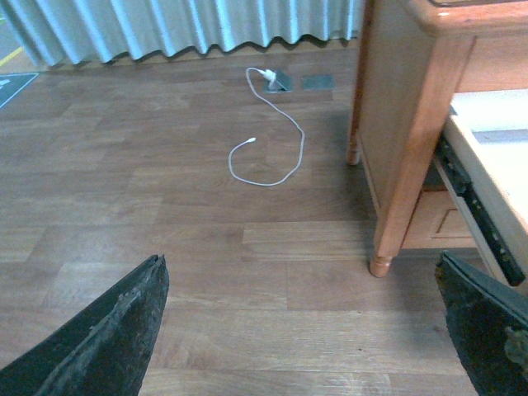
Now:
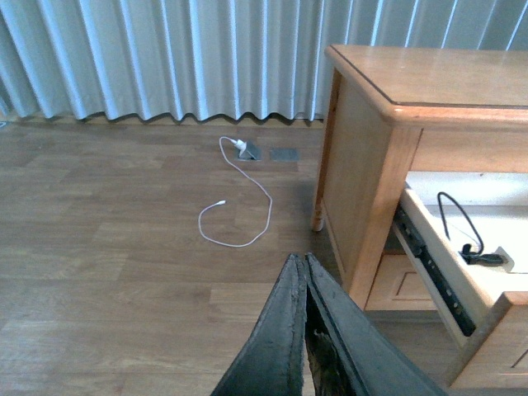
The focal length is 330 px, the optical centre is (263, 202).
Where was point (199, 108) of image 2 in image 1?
[224, 37]
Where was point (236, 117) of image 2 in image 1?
[264, 44]
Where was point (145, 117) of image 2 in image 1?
[169, 53]
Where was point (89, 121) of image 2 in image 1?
[115, 63]
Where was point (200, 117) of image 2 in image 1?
[226, 47]
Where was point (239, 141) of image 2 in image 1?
[268, 71]
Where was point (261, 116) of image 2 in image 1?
[292, 40]
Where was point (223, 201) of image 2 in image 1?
[254, 138]
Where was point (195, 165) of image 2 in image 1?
[223, 101]
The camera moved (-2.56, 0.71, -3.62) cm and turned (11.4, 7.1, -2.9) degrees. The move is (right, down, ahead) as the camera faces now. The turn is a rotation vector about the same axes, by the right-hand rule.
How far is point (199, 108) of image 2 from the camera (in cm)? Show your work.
Same point in image 1: (224, 37)
Lens distortion: small
Without the rotation = (224, 37) rotated by (-11.4, -7.1, 2.9) degrees = (193, 108)
Disparity in x = 193 - 199 = -6 px, too small to triangulate
Depth ≈ 164.3 cm
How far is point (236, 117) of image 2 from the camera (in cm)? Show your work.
Same point in image 1: (264, 44)
Lens distortion: small
Without the rotation = (264, 44) rotated by (-11.4, -7.1, 2.9) degrees = (230, 117)
Disparity in x = 230 - 236 = -6 px, too small to triangulate
Depth ≈ 169.4 cm
